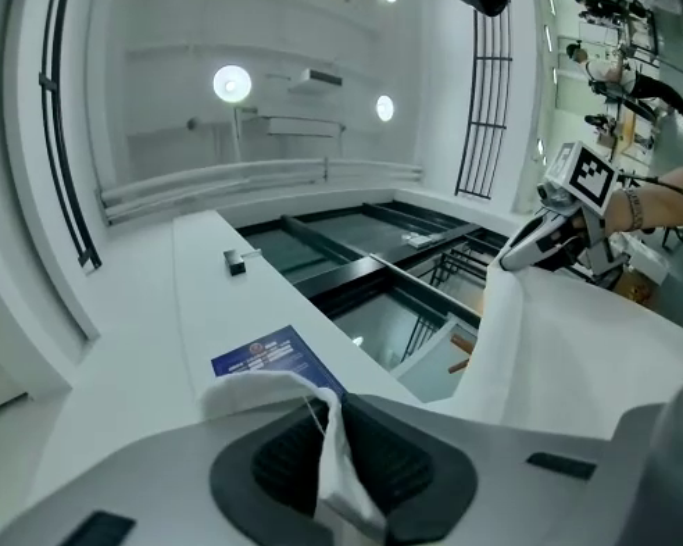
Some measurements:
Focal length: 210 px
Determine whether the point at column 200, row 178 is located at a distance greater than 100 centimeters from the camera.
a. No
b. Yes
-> b
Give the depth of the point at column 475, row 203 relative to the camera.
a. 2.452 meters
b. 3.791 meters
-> b
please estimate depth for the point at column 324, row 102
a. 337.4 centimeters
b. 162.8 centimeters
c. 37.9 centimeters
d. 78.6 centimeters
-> a
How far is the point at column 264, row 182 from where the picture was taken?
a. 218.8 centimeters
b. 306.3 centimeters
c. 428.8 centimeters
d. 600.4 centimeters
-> b
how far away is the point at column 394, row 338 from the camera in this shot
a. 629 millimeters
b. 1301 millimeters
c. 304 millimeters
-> b
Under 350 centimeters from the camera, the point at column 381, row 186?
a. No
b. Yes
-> a
